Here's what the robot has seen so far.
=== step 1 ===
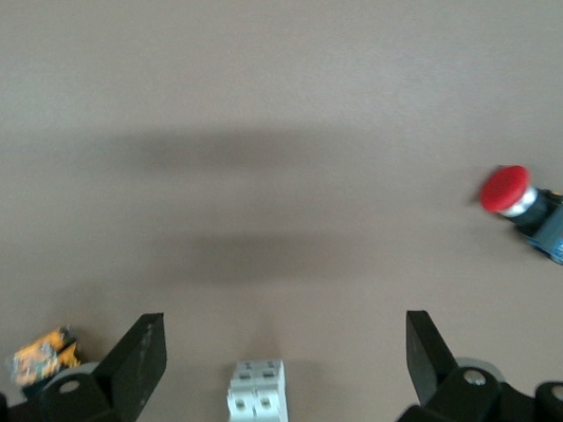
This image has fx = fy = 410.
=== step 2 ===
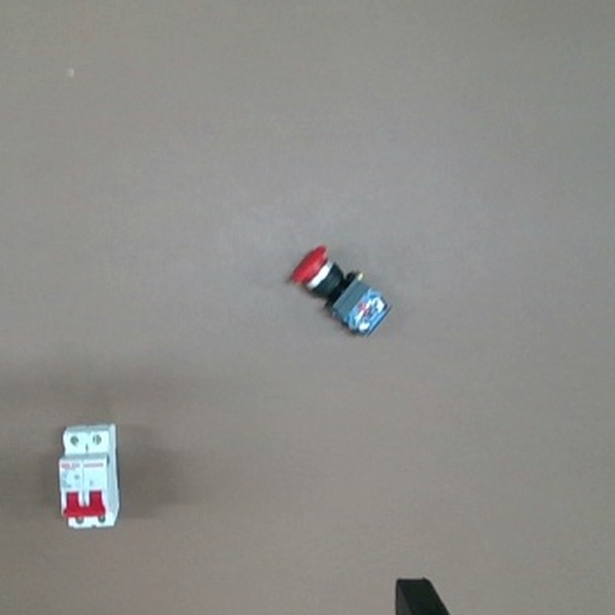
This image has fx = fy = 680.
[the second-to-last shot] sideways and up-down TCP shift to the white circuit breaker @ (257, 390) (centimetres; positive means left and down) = (2.6, 10.6)
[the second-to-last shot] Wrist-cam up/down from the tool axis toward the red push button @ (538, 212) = up
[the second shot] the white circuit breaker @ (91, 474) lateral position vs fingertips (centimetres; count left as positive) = 9.9
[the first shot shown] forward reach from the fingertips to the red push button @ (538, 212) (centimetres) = 10.9
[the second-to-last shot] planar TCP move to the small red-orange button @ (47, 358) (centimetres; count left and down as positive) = (17.7, 8.8)
